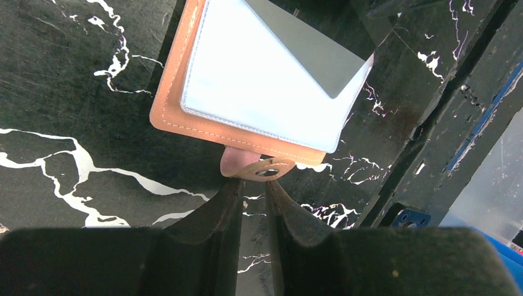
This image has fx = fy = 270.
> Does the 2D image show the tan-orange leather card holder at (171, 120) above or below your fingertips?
Above.
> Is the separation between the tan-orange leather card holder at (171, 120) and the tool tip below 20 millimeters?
No.
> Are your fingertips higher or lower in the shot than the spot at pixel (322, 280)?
Higher.
